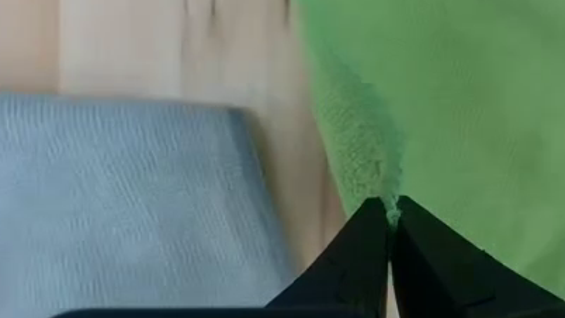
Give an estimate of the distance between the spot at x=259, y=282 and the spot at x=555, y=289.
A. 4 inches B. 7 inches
A
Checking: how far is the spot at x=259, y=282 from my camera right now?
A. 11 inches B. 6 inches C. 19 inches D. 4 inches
B
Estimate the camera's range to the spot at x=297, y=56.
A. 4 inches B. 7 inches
B
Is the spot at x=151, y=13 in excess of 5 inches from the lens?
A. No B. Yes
B
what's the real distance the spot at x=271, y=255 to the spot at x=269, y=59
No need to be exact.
3 inches
